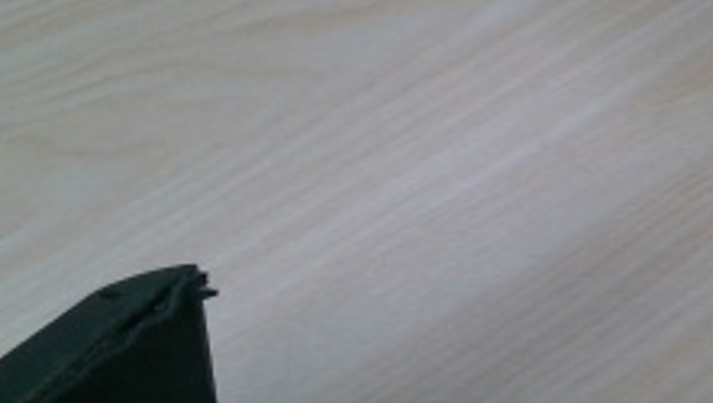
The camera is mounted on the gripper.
(1) camera to point (285,40) distance pls
Solution: about 18.4 cm
(2) camera to point (646,33) distance pls
Solution: about 17.6 cm
(3) camera to point (543,311) distance pls
Solution: about 13.8 cm
(4) camera to point (337,127) distance pls
Solution: about 16.8 cm
(5) camera to point (317,159) distance pls
Solution: about 16.4 cm
(6) camera to point (698,185) distance pls
Solution: about 15.0 cm
